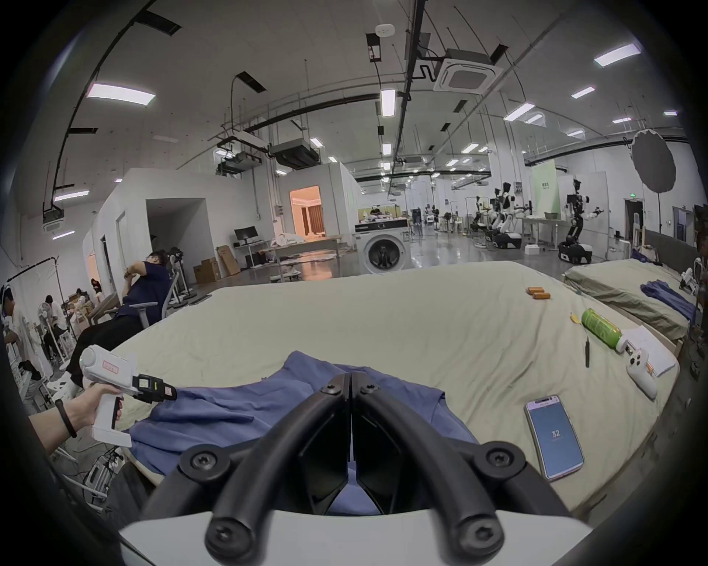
Q1. Work out how far the shirt at (237, 409) is from the camera's viewpoint. (Unit: m)
A1. approximately 0.33 metres

Q2. which one is more distant the surface at (510, 239) or the surface at (242, 245)
A2. the surface at (242, 245)

Q3. Is it more than 0.3 metres from the camera to the surface at (322, 340)?
A3. yes

Q4. What's the camera depth reading for the surface at (341, 205)? (Unit: m)
A4. approximately 6.85 metres

Q5. Check which of the surface at (283, 189) and the surface at (404, 395) is farther from the camera.
A5. the surface at (283, 189)

Q6. Is the surface at (202, 130) at less than 2 metres from the camera?
A6. no

